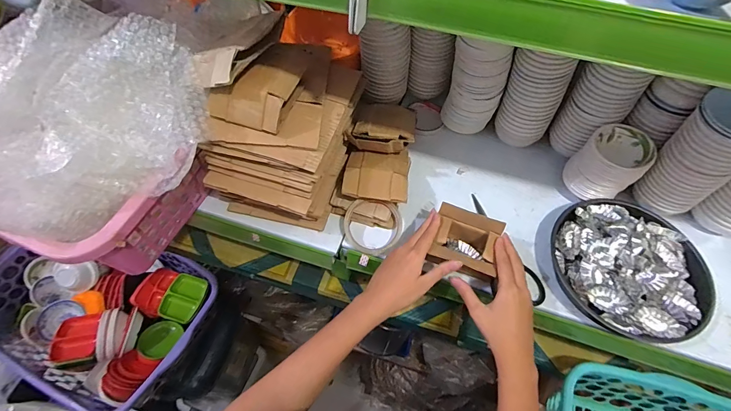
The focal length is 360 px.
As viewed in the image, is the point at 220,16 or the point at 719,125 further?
the point at 220,16

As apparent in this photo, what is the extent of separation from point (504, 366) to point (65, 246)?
52.8cm

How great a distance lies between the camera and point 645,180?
57.2 cm

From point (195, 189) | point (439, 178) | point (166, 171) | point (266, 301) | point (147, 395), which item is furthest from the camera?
point (266, 301)

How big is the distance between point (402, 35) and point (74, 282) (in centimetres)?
85.7

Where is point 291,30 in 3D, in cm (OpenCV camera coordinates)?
(-14.7, -34.7, 71.0)

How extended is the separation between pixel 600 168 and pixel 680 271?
0.586ft

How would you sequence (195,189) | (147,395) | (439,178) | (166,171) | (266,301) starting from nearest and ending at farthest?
(166,171) < (195,189) < (439,178) < (147,395) < (266,301)

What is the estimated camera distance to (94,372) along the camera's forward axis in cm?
72.4

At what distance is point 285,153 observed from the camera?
1.555 feet

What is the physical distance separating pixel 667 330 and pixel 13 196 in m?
0.790

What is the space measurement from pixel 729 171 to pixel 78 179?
0.828 m

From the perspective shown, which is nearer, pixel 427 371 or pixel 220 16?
pixel 220 16

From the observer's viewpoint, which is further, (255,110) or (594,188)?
(594,188)

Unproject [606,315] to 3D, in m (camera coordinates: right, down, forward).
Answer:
(0.331, 0.152, 0.493)

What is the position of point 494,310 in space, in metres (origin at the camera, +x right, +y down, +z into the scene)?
(0.162, 0.131, 0.447)

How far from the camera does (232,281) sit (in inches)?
39.67

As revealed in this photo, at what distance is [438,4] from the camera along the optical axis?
0.320 meters

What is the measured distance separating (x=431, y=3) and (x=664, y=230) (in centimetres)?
49.9

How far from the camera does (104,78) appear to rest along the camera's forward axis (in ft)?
1.331

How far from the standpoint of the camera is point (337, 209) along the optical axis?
595 millimetres

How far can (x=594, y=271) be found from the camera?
1.675 feet

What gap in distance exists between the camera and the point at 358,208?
0.567 metres
